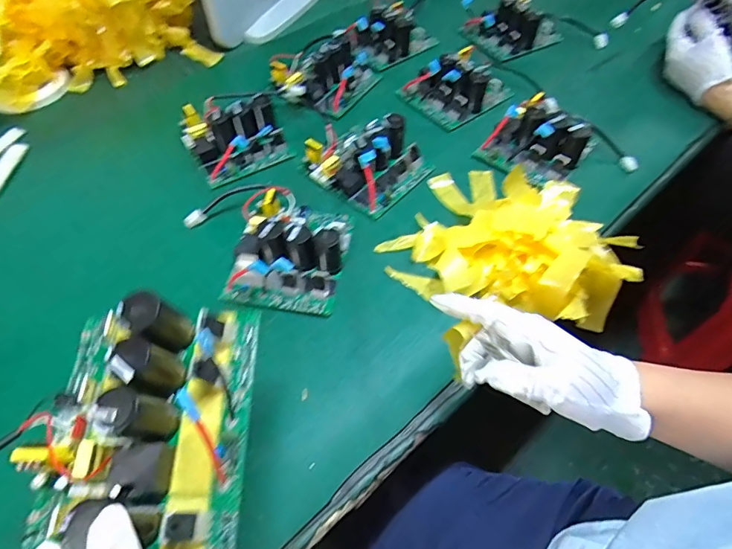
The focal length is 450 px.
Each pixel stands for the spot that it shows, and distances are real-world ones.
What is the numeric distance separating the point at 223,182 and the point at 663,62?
0.676 meters

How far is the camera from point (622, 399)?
1.040 feet

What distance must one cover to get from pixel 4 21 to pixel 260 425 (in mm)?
709

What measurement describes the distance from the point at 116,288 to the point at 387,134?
553 mm

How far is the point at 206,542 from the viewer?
0.270 meters

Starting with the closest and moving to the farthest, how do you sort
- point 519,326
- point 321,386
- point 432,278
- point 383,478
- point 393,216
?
point 519,326, point 383,478, point 321,386, point 432,278, point 393,216

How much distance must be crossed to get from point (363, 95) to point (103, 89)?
1.385ft

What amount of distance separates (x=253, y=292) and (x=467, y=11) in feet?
2.090

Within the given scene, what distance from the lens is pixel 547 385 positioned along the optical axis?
0.304 m

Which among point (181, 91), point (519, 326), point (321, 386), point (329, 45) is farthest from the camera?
point (181, 91)

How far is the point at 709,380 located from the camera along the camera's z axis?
13.72 inches

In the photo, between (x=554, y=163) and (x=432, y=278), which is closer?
(x=432, y=278)

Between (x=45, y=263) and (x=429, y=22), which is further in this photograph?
(x=429, y=22)

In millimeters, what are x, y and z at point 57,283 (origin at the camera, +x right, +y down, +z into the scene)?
(-508, 15, 737)

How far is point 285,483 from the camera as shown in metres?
0.380

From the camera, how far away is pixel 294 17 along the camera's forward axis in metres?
0.884

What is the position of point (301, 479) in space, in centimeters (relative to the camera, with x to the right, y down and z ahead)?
(-5.5, 17.5, 38.3)

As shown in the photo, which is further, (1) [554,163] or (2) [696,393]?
(1) [554,163]

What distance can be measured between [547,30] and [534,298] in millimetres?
561

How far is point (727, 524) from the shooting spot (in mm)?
259

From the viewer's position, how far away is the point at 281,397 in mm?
422

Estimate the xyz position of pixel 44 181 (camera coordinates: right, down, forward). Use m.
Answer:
(-0.518, -0.150, 0.720)

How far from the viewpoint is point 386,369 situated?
1.439 feet
